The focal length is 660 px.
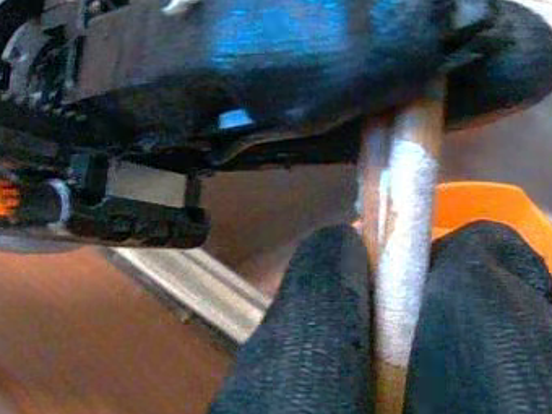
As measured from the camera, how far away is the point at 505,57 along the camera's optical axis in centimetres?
8.3

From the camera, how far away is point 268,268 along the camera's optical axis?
1.662 ft

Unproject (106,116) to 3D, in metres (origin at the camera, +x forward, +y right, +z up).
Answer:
(0.113, -0.028, 0.015)

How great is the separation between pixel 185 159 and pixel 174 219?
1.6 cm

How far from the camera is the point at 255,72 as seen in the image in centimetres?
8.0

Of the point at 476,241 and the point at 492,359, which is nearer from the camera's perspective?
the point at 492,359

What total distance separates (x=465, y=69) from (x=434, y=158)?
0.042ft

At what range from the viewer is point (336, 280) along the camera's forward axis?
0.077m

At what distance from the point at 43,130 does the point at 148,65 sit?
1.13 inches

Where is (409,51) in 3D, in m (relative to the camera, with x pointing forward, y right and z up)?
(0.074, 0.016, 0.018)

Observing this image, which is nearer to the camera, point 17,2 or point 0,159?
point 0,159

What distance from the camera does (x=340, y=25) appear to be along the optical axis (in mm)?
75

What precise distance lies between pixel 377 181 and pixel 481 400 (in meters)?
0.033

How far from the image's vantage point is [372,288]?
8.3 centimetres

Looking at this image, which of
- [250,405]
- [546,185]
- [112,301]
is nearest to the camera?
[250,405]

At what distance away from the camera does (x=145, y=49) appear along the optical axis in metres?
0.097

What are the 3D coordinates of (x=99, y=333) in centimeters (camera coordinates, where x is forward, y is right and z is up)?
(26.2, -6.7, -4.9)

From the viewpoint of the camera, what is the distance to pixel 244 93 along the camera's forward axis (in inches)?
3.29

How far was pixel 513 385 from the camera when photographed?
2.34 inches

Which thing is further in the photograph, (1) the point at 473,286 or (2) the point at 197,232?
(2) the point at 197,232

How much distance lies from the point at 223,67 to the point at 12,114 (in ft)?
0.149

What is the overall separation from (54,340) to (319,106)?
210mm

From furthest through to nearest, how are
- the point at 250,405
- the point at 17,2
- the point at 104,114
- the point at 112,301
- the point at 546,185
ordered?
the point at 546,185
the point at 112,301
the point at 17,2
the point at 104,114
the point at 250,405
